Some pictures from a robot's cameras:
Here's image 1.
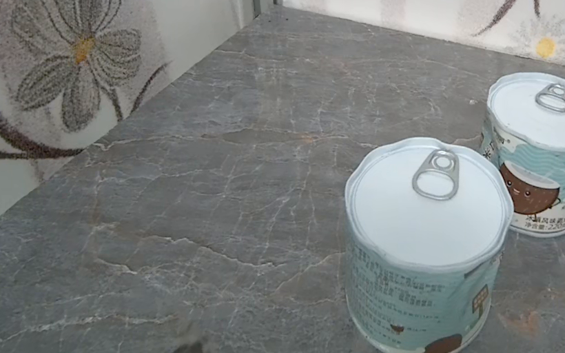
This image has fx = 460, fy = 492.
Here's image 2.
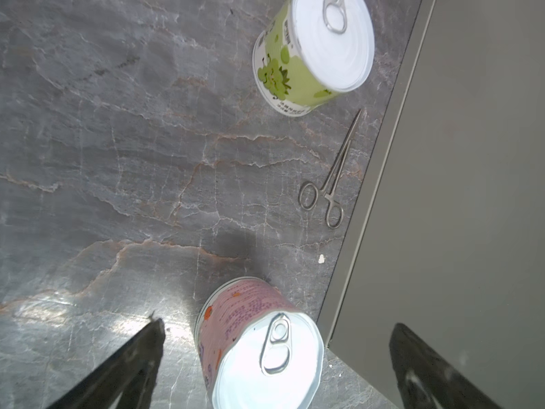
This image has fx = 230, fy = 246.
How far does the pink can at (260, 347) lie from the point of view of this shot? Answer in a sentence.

The pink can at (260, 347) has a depth from the camera of 13.4 cm.

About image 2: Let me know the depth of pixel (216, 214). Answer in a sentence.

The camera depth at pixel (216, 214) is 18.1 cm.

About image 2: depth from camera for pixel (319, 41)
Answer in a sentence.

Measured from the camera, pixel (319, 41) is 14.9 cm away.

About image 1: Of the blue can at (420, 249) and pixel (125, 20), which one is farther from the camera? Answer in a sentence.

As for pixel (125, 20) and the blue can at (420, 249), the farther away is pixel (125, 20).

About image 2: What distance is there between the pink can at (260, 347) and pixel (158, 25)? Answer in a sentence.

The actual distance between the pink can at (260, 347) and pixel (158, 25) is close to 20.8 cm.

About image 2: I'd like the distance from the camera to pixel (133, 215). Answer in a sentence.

From the lens, pixel (133, 215) is about 15.5 cm away.

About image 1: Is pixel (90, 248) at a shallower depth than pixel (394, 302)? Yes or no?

No

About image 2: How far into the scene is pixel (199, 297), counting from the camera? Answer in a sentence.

The z-distance from the camera to pixel (199, 297) is 17.7 cm.

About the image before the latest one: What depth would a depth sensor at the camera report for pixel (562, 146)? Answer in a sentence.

From where the picture was taken, pixel (562, 146) is about 21.3 cm away.

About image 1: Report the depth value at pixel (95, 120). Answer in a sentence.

From the look of it, pixel (95, 120) is 41.0 cm from the camera.

